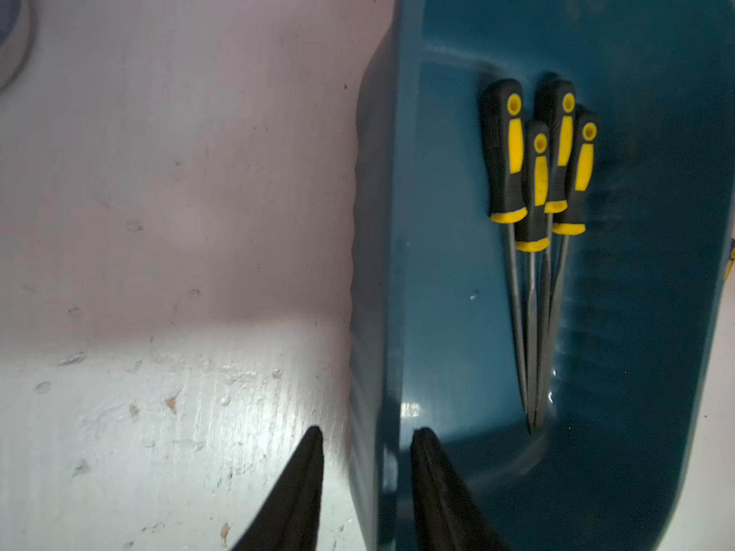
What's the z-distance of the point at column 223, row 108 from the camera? 11.1 centimetres
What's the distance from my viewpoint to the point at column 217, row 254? 11.7 centimetres
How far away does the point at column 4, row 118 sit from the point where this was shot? 9.0 centimetres
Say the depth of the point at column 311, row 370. 13.9 centimetres
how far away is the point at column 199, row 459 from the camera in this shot 12.7 centimetres
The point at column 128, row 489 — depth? 11.8 centimetres
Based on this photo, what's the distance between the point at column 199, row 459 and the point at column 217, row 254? 7.9 centimetres
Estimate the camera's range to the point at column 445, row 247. 15.4 centimetres
